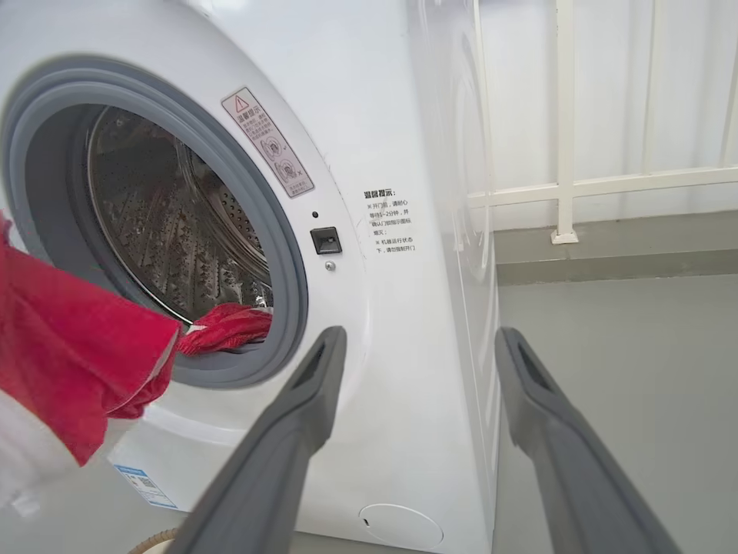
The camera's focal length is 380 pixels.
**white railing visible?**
yes

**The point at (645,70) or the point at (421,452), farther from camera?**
the point at (645,70)

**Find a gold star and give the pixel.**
not in the image

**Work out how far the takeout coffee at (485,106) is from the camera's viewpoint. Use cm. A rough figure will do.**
not in the image

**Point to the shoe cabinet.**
not in the image

